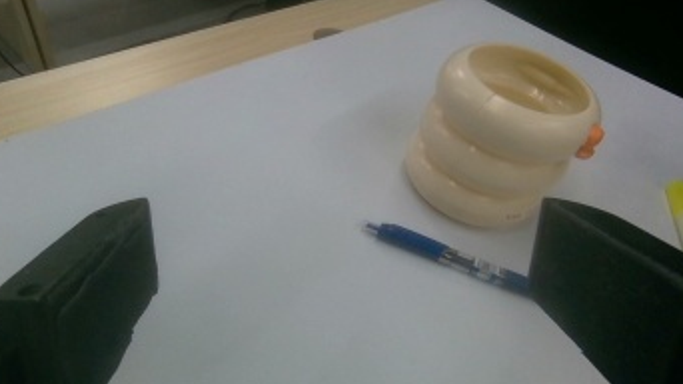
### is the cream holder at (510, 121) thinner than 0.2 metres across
Yep.

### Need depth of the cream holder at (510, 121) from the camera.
24.8 centimetres.

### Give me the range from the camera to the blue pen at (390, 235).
28.7 centimetres.

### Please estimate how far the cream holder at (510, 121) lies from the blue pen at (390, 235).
10.0 centimetres.

